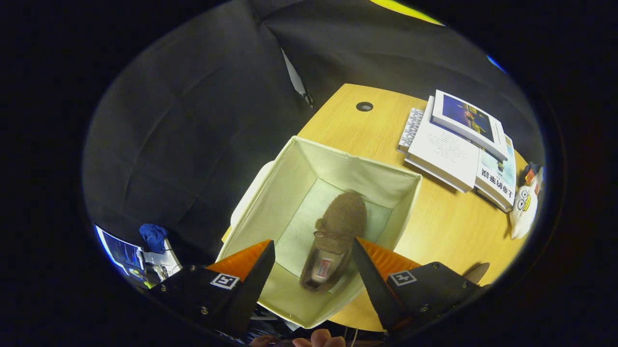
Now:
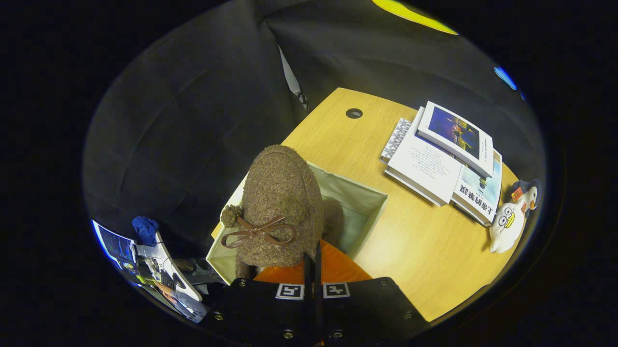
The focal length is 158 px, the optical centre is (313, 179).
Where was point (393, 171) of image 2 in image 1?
[415, 158]
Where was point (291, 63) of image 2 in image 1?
[295, 63]
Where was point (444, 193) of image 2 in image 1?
[467, 178]
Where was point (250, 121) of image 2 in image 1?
[257, 122]
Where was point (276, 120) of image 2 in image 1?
[284, 121]
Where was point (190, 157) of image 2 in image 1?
[198, 160]
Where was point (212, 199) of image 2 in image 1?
[221, 204]
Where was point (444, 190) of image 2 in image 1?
[467, 175]
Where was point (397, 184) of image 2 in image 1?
[418, 173]
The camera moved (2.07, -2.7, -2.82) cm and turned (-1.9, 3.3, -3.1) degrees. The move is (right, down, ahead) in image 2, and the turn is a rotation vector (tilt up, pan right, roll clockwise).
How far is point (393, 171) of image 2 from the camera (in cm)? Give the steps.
Match in image 1: (415, 158)
Lens distortion: too large to triangulate
Depth by eye: about 31.7 cm
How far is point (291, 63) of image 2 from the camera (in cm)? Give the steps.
Match in image 1: (295, 63)
Lens distortion: too large to triangulate
Depth by eye: about 60.3 cm
